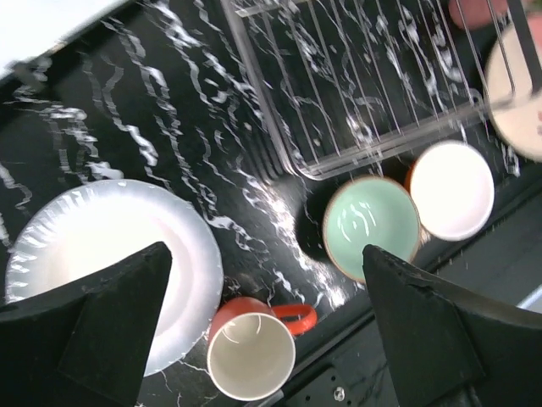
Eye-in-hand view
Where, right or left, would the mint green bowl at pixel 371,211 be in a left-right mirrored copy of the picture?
left

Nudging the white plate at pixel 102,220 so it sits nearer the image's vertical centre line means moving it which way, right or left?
right

